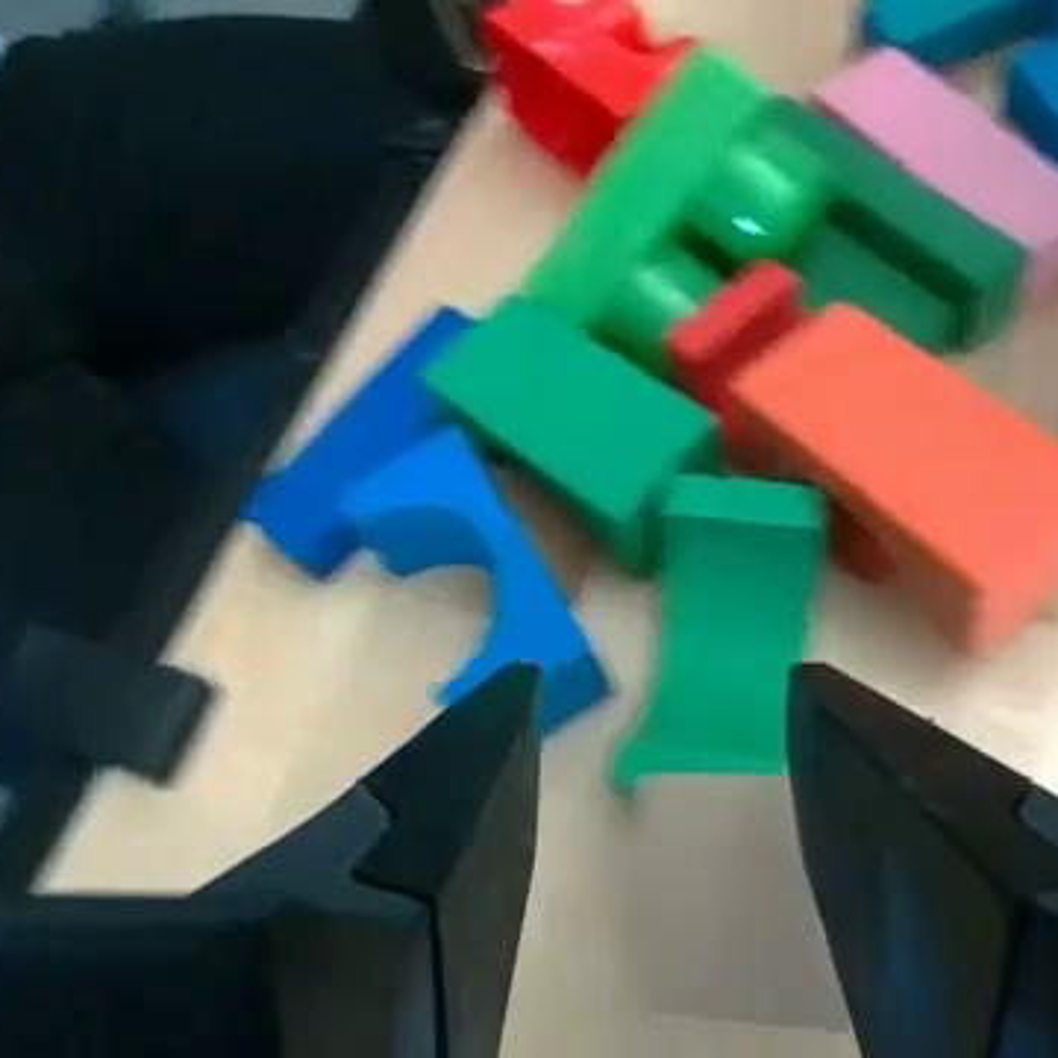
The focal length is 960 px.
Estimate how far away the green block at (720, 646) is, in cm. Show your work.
Real size ≈ 5.6 cm
Edges: (697, 774), (751, 479)
Size in the image = sqrt((751 - 697)^2 + (774 - 479)^2) = 300 px
Depth = focal length * real size / size in the image = 960 * 5.6 / 300 = 17.9 cm
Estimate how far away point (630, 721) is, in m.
0.197
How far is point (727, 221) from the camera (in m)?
0.206
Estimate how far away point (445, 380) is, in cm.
21.0
